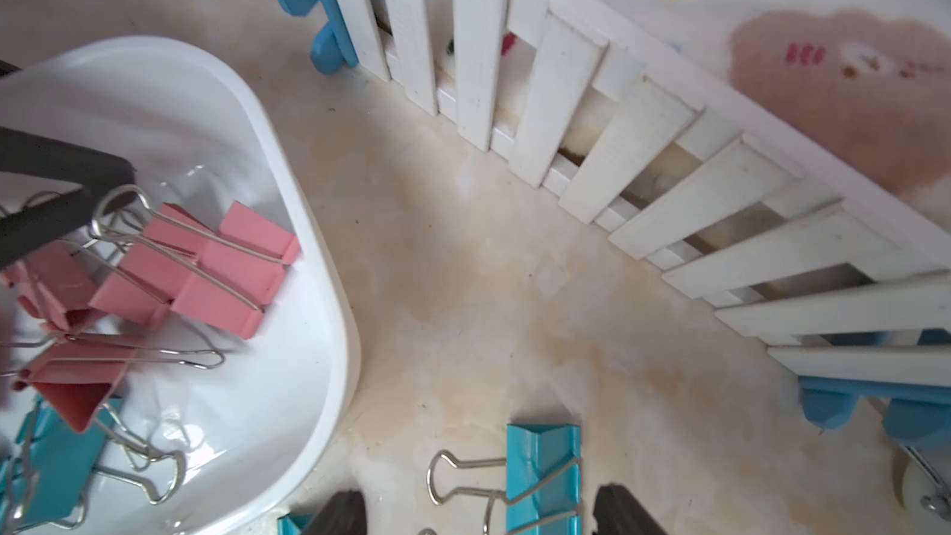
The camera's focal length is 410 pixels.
1. Suppose wrapping paper unrolled sideways across the frame reached the pink folding binder clip near (58, 287) first and the teal clip near (541, 498) second. Which edge, left or right, did it start at?
Left.
2. Horizontally speaking, is the pink folding binder clip near (58, 287) between the teal clip near (541, 498) and the left edge of the image?
Yes.
